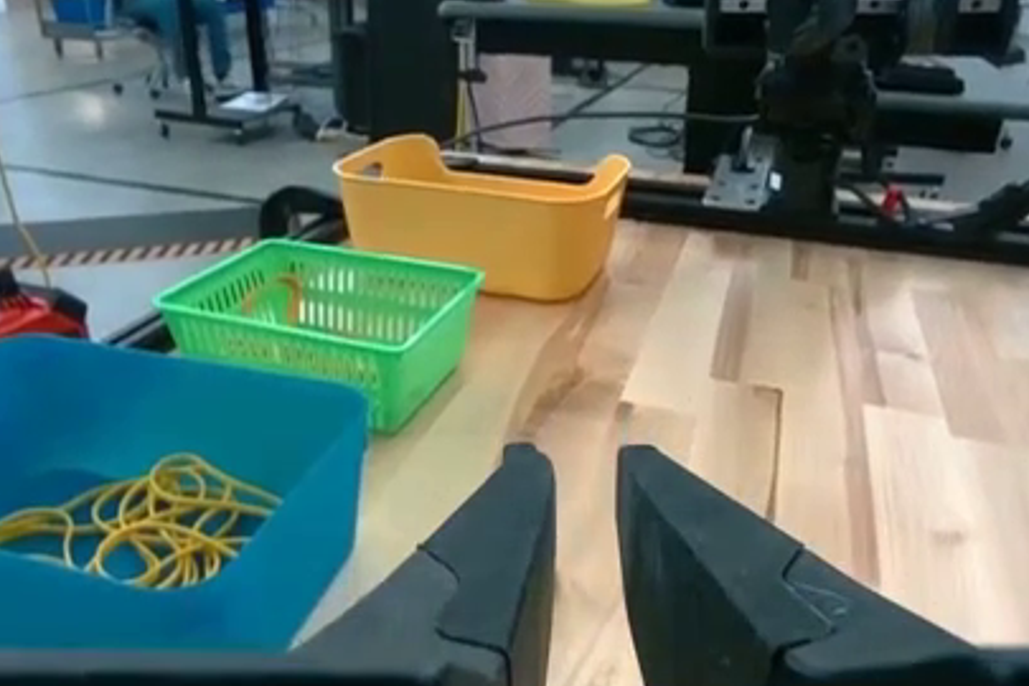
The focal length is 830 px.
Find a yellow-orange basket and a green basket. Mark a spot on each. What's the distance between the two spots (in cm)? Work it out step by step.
Yellow-orange basket: at (514, 227), depth ≈ 54.8 cm
Green basket: at (334, 313), depth ≈ 51.5 cm
Gap in the image plane ≈ 12.7 cm
Depth gap = 54.8 - 51.5 = 3.3 cm
Total distance = sqrt(gap in the image plane^2 + depth gap^2) = sqrt(12.7^2 + 3.3^2) = 13.1 cm
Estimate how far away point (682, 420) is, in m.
0.44
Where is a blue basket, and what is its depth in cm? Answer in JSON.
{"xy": [52, 415], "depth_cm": 37.6}
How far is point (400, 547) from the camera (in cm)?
34.8
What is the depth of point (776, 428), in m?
0.44
